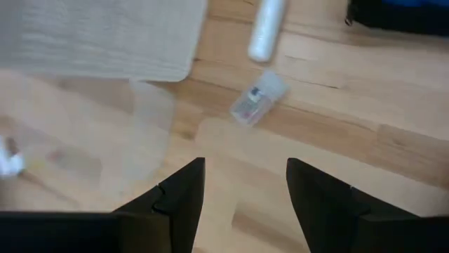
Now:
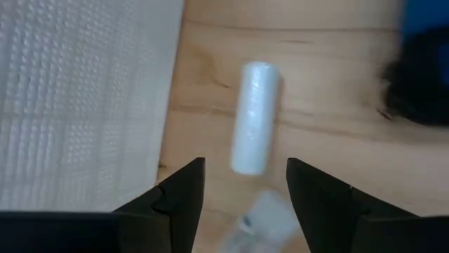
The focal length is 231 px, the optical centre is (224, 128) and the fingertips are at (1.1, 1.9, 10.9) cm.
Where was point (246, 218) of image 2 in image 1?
[253, 89]
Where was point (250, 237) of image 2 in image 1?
[254, 101]
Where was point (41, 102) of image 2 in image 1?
out of view
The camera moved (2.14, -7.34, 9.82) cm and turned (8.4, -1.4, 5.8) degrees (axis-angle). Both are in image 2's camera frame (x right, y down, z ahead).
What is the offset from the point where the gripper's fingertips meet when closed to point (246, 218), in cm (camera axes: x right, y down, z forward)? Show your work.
Match in image 1: (253, 89)
Lens distortion: small
Corrected for the turn = (253, 89) rotated by (-8.4, 1.4, -5.8) degrees = (256, 120)
Shift in y = 120 − 218 = -98 px
Pixels from centre = 120 − 128 = -8 px
Depth = (focal length × move down − pixels from centre × move ahead) ÷ shift = (231 × (-7.34) − (-8) × 9.82) ÷ (-98) = (-1695.54 − (-78.56)) ÷ (-98) = -1616.98 ÷ (-98) = 16.5 cm
Right of the camera = (x − centre x) × depth ÷ focal length = (246 − 224) × 16.5 ÷ 231 = 1.6 cm
Down from the camera = (y − centre y) × depth ÷ focal length = (218 − 128) × 16.5 ÷ 231 = 6.4 cm
From the fingertips = (right, down, depth) − fingertips = (1.6, 6.4, 16.5) − (1.1, 1.9, 10.9) = (0.5, 4.5, 5.6) cm
Between the fingers? no
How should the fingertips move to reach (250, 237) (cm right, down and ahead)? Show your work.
Match in image 1: (254, 101)
Lens distortion: small
Corrected for the turn = (254, 101) rotated by (-8.4, 1.4, -5.8) degrees = (258, 132)
Shift in y = 132 − 237 = -105 px
Pixels from centre = 132 − 128 = 4 px
Depth = (focal length × move down − pixels from centre × move ahead) ÷ shift = (231 × (-7.34) − 4 × 9.82) ÷ (-105) = (-1695.54 − 39.28) ÷ (-105) = -1734.82 ÷ (-105) = 16.5 cm
Right of the camera ≈ 1.9 cm
Down from the camera ≈ 8.0 cm
From the fingertips = (right, down, depth) − fingertips = (1.9, 8.0, 16.5) − (1.1, 1.9, 10.9) = (0.8, 6.1, 5.6) cm
Between the fingers? no
